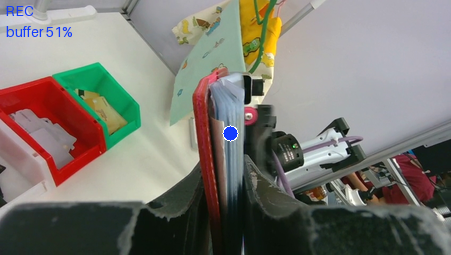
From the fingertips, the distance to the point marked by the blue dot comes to 0.068 metres.
